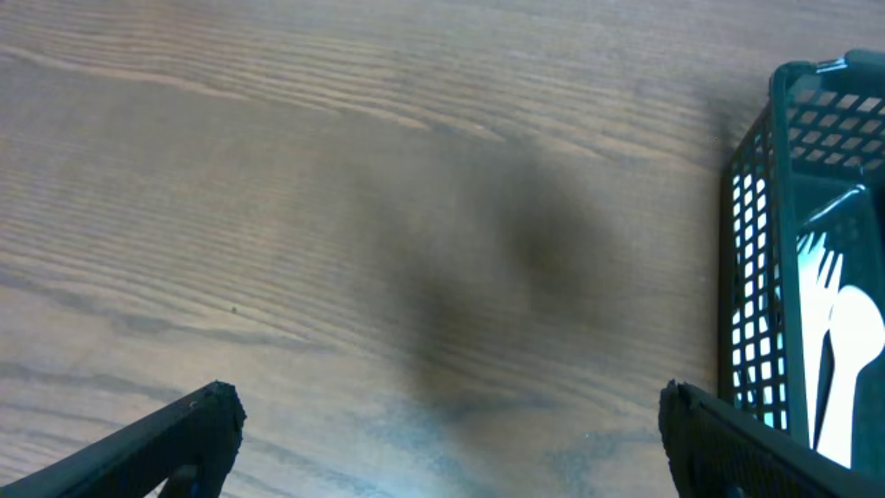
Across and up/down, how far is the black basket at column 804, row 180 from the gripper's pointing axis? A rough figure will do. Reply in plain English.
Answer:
It's 26 centimetres right and 2 centimetres down in the gripper's frame.
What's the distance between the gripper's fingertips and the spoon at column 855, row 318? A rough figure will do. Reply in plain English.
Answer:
Something like 32 centimetres.
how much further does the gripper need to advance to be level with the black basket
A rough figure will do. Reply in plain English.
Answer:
Roughly 24 centimetres ahead of the tips.
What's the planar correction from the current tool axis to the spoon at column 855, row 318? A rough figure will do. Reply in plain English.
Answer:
Aligning the claw with the spoon at column 855, row 318 in the end effector's frame takes 26 centimetres right and 9 centimetres down.
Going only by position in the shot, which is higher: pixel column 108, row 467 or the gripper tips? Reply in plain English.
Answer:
In the shot, the gripper tips appear higher than pixel column 108, row 467.
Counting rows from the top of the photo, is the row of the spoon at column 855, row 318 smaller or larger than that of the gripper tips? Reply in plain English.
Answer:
The row number is smaller for the spoon at column 855, row 318.
